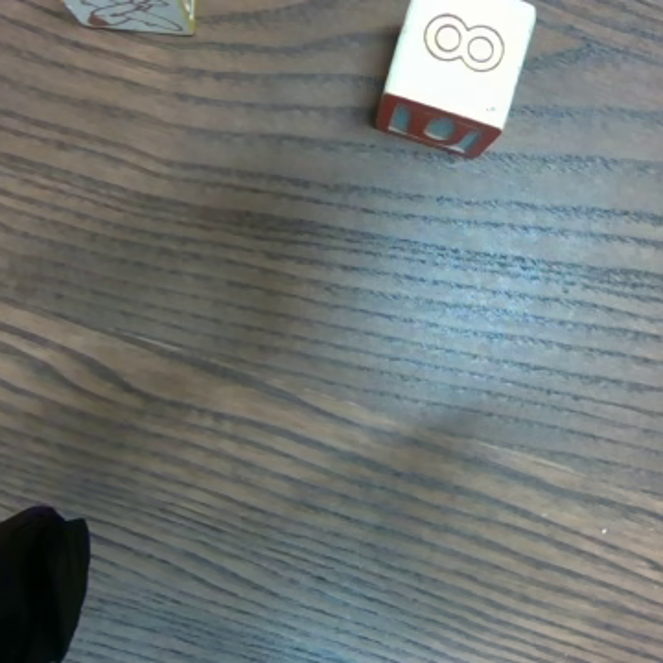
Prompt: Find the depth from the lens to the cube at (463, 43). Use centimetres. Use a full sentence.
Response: The z-distance from the camera to the cube at (463, 43) is 14.2 centimeters.

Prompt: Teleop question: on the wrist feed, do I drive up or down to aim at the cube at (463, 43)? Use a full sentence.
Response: In the gripper's camera frame, the direction toward the cube at (463, 43) is up.

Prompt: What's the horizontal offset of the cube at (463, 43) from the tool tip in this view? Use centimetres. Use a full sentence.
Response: Laterally, the cube at (463, 43) lies away from the gripper tips by 2.5 centimeters to the right.

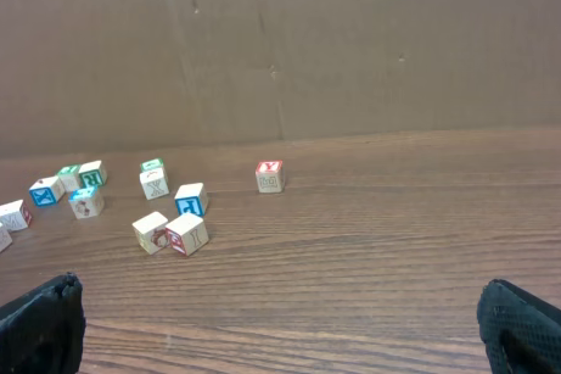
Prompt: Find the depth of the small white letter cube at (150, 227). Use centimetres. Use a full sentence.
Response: The z-distance from the camera to the small white letter cube at (150, 227) is 42.5 centimeters.

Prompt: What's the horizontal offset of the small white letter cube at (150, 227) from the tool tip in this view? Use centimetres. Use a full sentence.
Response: Laterally, the small white letter cube at (150, 227) lies away from the gripper tips by 15.4 centimeters to the left.

